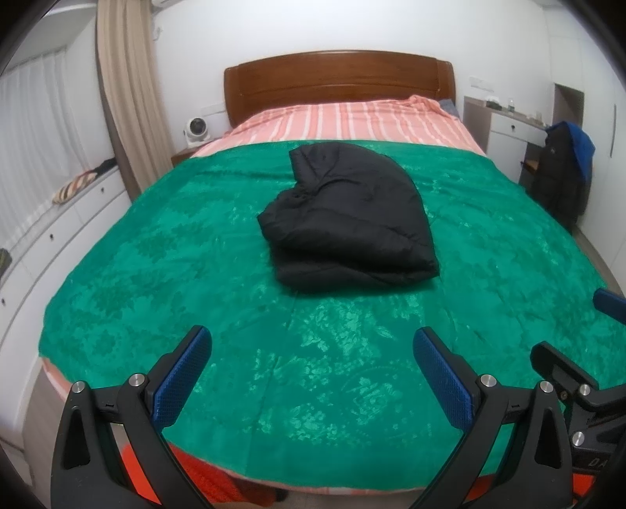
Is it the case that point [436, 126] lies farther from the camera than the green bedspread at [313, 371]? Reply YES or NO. YES.
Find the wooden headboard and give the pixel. [336, 82]
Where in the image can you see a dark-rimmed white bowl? Not in the image.
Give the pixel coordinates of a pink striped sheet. [344, 123]
